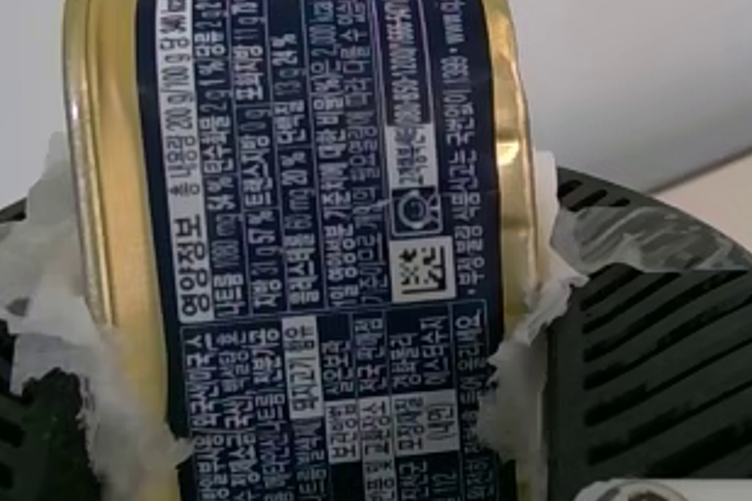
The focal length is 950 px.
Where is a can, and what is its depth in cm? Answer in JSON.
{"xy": [300, 147], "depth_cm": 10.0}
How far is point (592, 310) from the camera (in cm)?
10.2
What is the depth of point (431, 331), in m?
0.102
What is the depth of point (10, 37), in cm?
34.5
